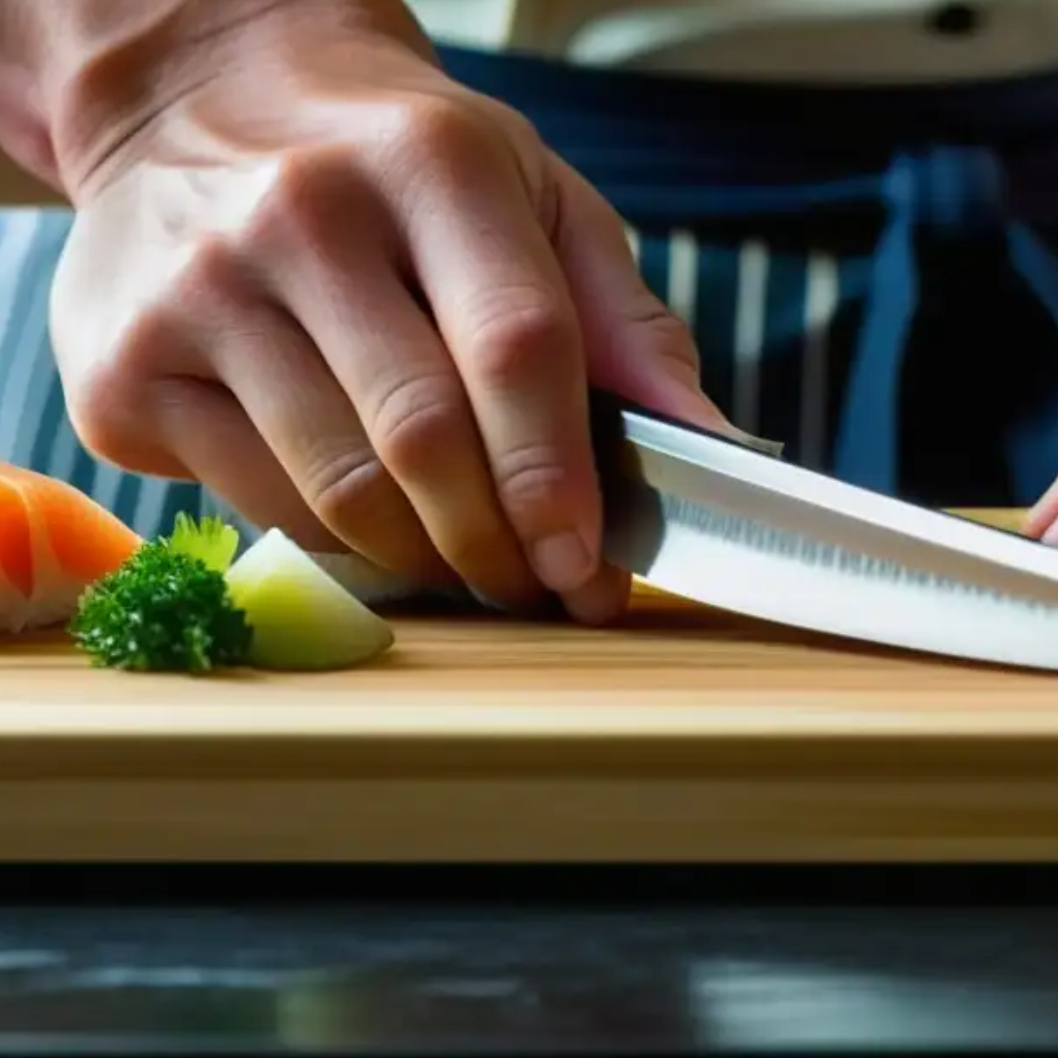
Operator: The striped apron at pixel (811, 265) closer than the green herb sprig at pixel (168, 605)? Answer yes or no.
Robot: no
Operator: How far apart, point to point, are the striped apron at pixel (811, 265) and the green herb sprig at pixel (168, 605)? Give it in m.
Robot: 0.340 metres
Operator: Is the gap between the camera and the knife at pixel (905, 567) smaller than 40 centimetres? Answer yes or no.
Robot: no
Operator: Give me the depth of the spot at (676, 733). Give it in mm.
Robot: 785 millimetres or so.
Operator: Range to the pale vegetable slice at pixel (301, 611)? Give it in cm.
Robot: The camera is 85.8 centimetres from the pale vegetable slice at pixel (301, 611).
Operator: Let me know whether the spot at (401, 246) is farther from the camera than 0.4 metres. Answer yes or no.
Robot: yes
